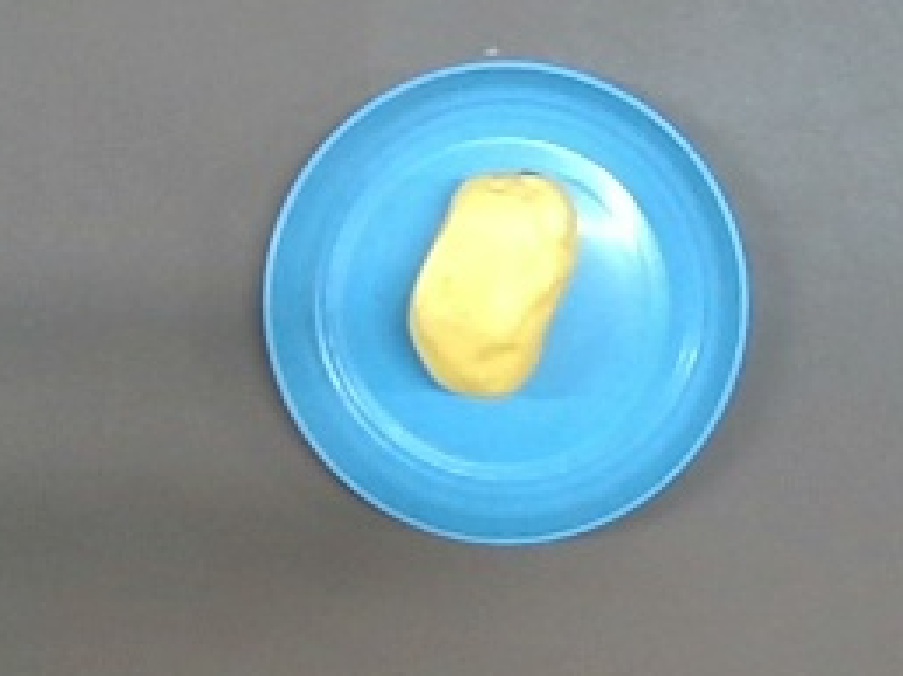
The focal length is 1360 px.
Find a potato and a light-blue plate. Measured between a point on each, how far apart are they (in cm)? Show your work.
Potato: pixel (502, 257), depth ~ 52.3 cm
Light-blue plate: pixel (628, 397), depth ~ 57.0 cm
Difference across the image ~ 7.6 cm
Depth difference = 57.0 - 52.3 = 4.7 cm
Total distance = sqrt(difference across the image**2 + depth difference**2) = sqrt(7.6**2 + 4.7**2) = 8.9 cm
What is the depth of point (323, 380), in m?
0.57
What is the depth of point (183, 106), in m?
0.57
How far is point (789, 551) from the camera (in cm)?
58.4
